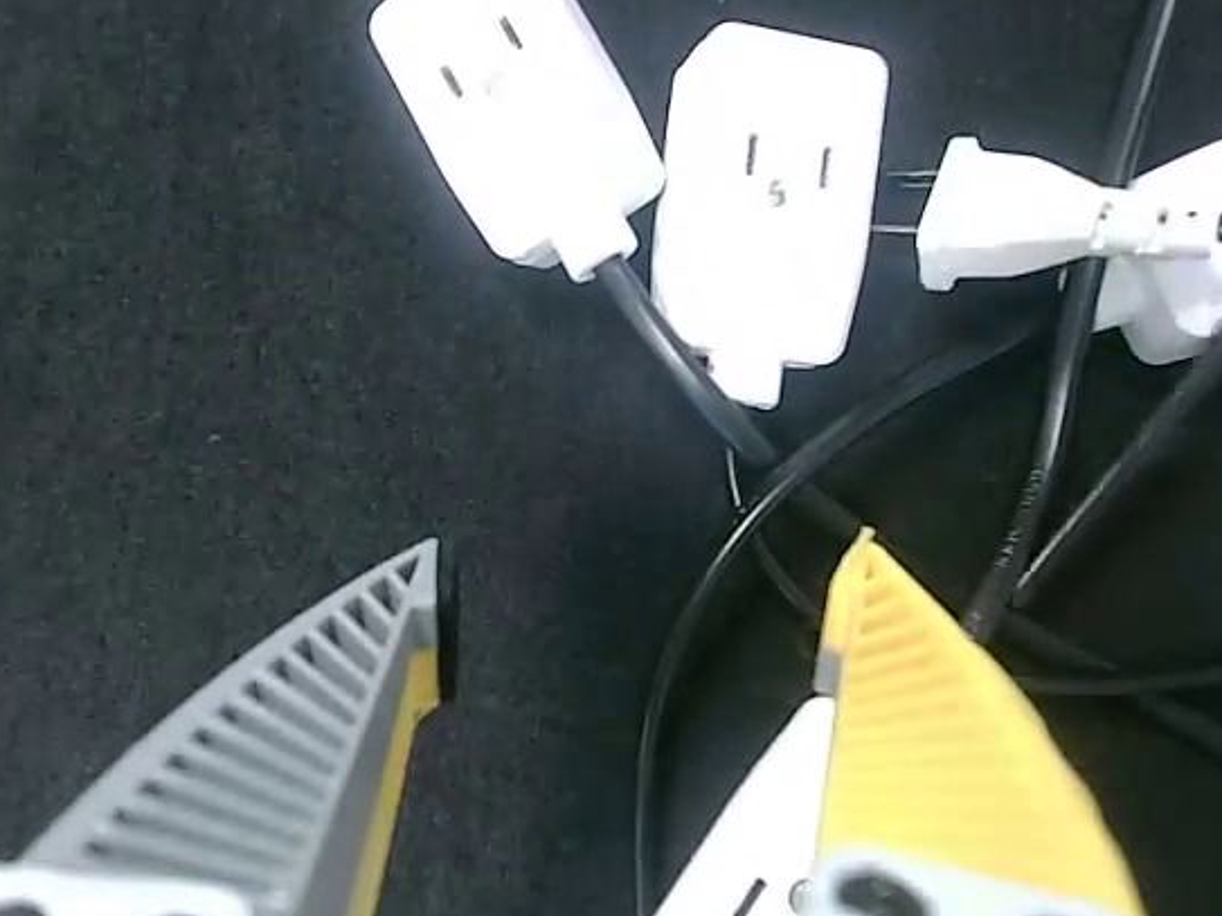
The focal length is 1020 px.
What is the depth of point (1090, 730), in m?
0.159
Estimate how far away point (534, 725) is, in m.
0.160
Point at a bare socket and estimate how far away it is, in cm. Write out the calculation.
Location: (509, 88)
Edges: (434, 157), (606, 54)
Apparent span = √((606 − 434)² + (157 − 54)²) = 200 px
Real span ≈ 3.1 cm
Depth = focal length × real span / apparent span = 1020 × 3.1 / 200 = 15.8 cm
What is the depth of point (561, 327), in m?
0.171
